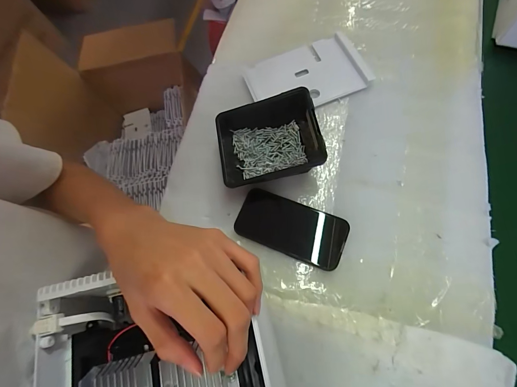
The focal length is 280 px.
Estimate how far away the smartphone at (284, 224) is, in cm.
38.7
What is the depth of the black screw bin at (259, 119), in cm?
40.5
